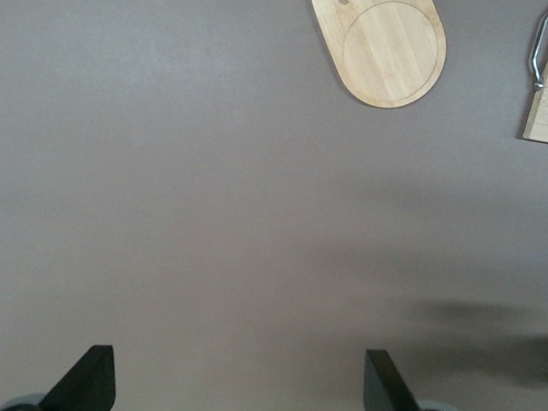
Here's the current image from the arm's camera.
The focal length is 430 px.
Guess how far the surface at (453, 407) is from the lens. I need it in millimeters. 651 millimeters
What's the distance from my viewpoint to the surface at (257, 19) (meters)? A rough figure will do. 0.55 meters
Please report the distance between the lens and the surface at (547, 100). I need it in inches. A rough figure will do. 21 inches
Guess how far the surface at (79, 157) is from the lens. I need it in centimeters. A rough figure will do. 59 centimeters
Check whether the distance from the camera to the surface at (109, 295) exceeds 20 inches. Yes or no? Yes
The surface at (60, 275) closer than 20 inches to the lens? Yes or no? No
